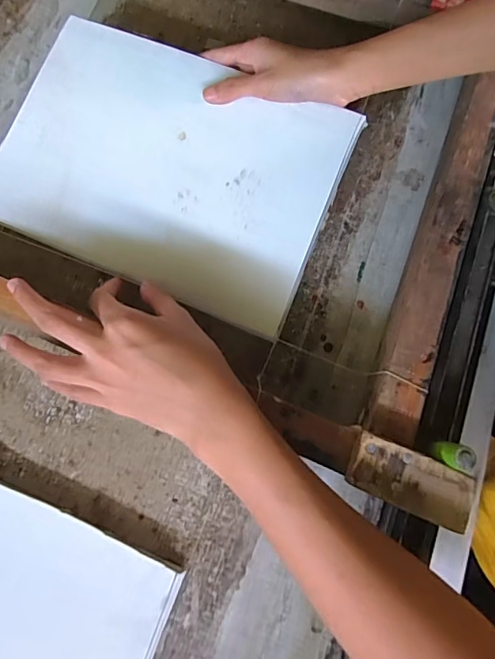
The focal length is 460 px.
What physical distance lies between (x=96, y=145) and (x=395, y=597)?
35.8cm

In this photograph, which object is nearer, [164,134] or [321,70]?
[321,70]

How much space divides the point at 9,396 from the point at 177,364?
0.527ft

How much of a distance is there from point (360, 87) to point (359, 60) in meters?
0.025

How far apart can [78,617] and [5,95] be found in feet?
1.373

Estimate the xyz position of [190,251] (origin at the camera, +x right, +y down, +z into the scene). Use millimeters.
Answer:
(-45, -66, 360)

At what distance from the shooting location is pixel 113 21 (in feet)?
1.321

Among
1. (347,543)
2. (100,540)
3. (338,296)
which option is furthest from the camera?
(338,296)

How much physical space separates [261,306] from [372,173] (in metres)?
0.155

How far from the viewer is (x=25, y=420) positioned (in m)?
0.360

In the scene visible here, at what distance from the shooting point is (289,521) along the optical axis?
26.9 centimetres

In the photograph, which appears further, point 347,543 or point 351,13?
point 351,13

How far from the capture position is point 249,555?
0.353m

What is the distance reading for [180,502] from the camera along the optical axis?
1.166 feet

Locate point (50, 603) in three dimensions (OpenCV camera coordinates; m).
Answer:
(-0.129, 0.169, 0.340)

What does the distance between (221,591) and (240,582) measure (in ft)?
0.044

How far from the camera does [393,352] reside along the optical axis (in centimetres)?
32.1

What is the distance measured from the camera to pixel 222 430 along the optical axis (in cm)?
27.7

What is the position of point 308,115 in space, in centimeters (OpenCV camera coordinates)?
(5.1, -17.8, 35.3)

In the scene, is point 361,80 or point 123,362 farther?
point 361,80

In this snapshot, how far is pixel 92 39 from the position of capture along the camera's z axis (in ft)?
1.154

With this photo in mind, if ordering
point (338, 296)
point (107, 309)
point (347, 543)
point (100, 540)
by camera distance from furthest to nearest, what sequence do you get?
point (338, 296)
point (100, 540)
point (107, 309)
point (347, 543)

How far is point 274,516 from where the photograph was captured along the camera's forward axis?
10.70 inches
